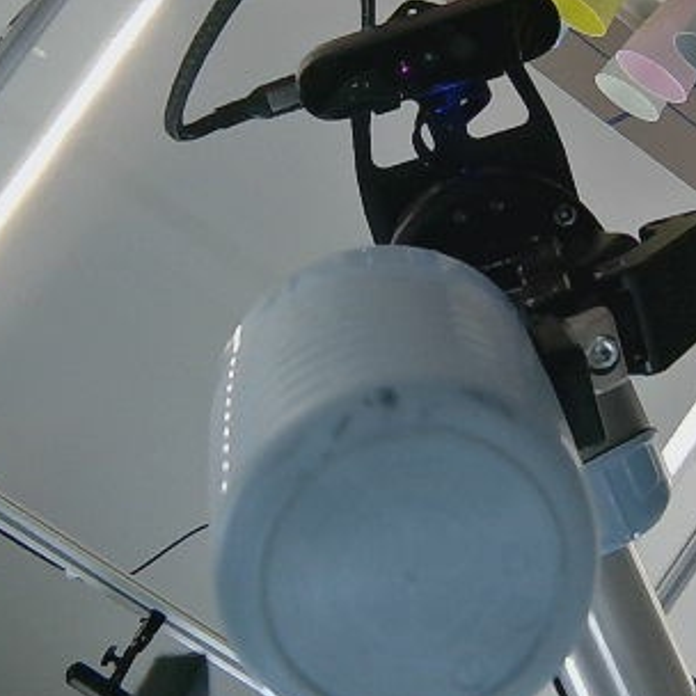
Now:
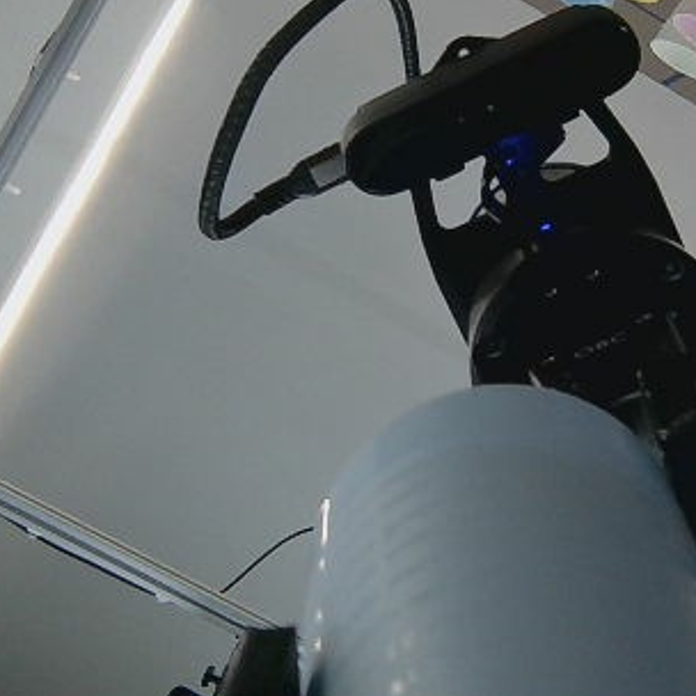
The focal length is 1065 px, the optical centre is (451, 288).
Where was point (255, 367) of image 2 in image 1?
[188, 363]
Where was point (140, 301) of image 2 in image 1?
[80, 285]
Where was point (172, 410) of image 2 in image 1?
[100, 398]
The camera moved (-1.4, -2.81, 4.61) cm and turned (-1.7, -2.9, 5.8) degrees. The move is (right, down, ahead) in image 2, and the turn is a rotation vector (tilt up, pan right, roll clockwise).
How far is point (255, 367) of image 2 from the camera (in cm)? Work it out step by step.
Same point in image 1: (188, 363)
Lens distortion: small
Corrected for the turn = (188, 363) rotated by (1.7, 2.9, -5.8) degrees = (252, 354)
Parallax in y = 354 - 367 = -13 px
Pixels from centre = 354 - 288 = 66 px
Depth = (focal length * move down - pixels from centre * move ahead) / parallax = (1065 * (-2.81) - 66 * 4.61) / (-13) = (-2992.65 - 304.26) / (-13) = -3296.91 / (-13) = 253.6 cm
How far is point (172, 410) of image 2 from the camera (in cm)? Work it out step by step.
Same point in image 1: (100, 398)
Lens distortion: small
Corrected for the turn = (100, 398) rotated by (1.7, 2.9, -5.8) degrees = (171, 396)
Parallax in y = 396 - 410 = -14 px
Pixels from centre = 396 - 288 = 108 px
Depth = (focal length * move down - pixels from centre * move ahead) / parallax = (1065 * (-2.81) - 108 * 4.61) / (-14) = (-2992.65 - 497.88) / (-14) = -3490.53 / (-14) = 249.3 cm
